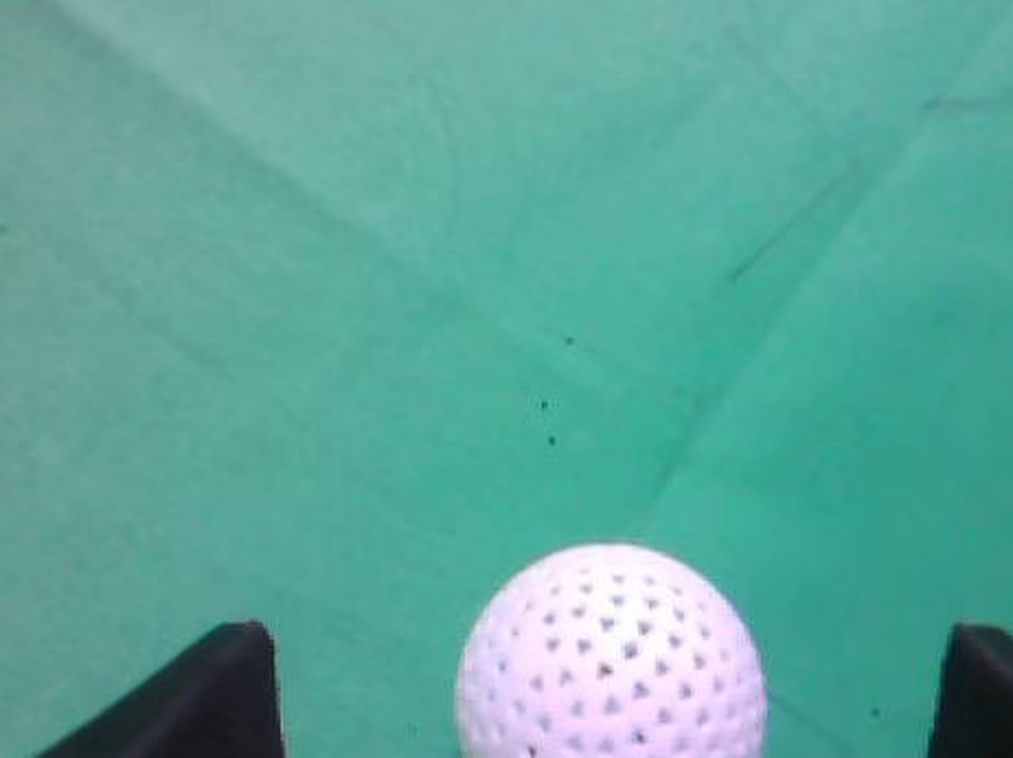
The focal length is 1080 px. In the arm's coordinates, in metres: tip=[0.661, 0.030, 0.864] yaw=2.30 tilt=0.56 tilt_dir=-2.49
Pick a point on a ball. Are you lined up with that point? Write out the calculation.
Ball: at (615, 706)
Spot straight below the gripper: (615, 706)
Gap right in the image ≈ 0.000 m
Gap up in the image ≈ 0.000 m
Image right, in the arm's axes = (cos(yaw), sin(yaw)) = (cos(2.30), sin(2.30)) = (-0.666, 0.746)
Image up, in the arm's axes = (-sin(yaw), cos(yaw)) = (-0.746, -0.666)
Move = gap right × image right + gap up × image up = 0.000 × (-0.666, 0.746) + 0.000 × (-0.746, -0.666) = (0.000, 0.000) m
New position = tip + move = (0.661, 0.030) + (0.000, 0.000) = (0.661, 0.030) m
Length of the move = √(0.000² + 0.000²) = 0.000 m
Lined up (within 0.02 m)? 0.000 < 0.02, so yes
